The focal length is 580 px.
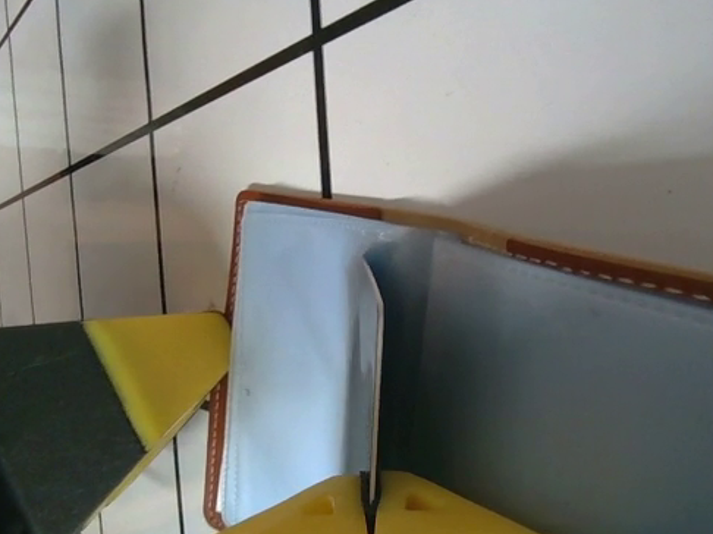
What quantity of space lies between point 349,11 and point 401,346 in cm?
7.7

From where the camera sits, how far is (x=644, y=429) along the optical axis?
7.9cm

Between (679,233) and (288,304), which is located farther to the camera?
(288,304)

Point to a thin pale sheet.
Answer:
(368, 361)

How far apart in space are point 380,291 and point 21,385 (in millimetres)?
90

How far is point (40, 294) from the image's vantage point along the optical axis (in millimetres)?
351

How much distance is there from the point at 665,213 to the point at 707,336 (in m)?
0.020

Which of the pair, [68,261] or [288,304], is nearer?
[288,304]

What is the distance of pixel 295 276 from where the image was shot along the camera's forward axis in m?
0.141

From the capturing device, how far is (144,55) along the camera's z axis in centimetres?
21.8

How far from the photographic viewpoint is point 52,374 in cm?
14.0

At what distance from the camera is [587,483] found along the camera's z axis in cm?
8.5

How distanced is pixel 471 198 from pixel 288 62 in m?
0.069

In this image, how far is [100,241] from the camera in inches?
10.46

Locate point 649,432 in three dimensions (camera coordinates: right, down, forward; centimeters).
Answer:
(4.1, 2.3, 7.9)

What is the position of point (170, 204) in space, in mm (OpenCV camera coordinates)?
(-66, -22, 208)

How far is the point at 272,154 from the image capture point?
0.160m

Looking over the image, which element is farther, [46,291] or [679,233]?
[46,291]
